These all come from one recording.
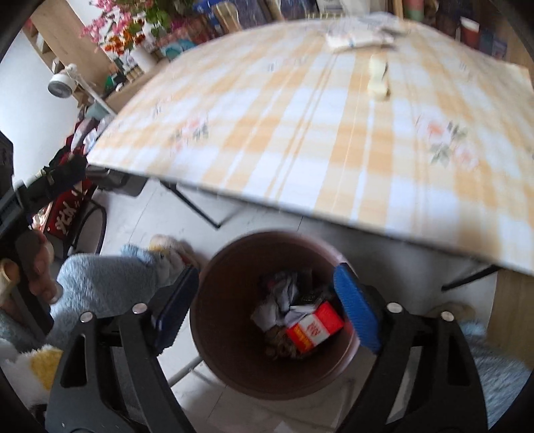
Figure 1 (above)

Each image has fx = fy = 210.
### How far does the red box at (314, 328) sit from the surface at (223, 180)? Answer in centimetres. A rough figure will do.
29 cm.

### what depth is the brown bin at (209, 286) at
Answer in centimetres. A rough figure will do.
32 cm.

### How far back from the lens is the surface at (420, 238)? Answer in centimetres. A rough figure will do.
10 cm.

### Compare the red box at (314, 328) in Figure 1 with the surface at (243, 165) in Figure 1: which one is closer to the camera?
The surface at (243, 165) in Figure 1.

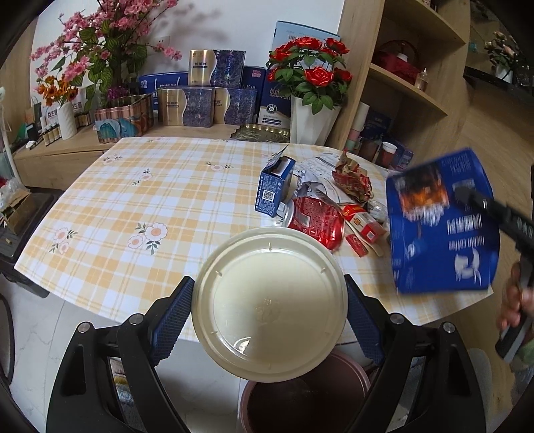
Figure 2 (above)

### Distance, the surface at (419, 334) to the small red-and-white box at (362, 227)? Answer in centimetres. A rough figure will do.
32 cm.

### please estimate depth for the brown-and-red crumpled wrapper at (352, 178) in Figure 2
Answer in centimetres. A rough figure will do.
38 cm.

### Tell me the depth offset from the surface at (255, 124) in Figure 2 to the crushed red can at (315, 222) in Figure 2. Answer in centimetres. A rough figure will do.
-47 cm.

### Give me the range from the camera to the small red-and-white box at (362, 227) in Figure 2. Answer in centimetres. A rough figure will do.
35 cm.

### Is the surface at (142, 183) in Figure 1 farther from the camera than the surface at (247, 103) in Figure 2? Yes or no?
Yes.

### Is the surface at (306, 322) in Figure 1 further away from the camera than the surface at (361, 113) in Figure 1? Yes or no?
Yes.

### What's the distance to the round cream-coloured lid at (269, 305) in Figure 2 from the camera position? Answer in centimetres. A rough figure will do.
11 cm.

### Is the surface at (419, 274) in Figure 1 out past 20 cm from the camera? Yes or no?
Yes.

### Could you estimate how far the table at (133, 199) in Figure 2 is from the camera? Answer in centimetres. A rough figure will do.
34 cm.

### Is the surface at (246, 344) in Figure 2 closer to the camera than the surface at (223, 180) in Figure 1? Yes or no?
Yes.

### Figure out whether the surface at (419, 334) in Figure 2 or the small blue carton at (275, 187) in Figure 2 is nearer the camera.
The surface at (419, 334) in Figure 2.

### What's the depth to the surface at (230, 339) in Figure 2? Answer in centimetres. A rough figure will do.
9 cm.

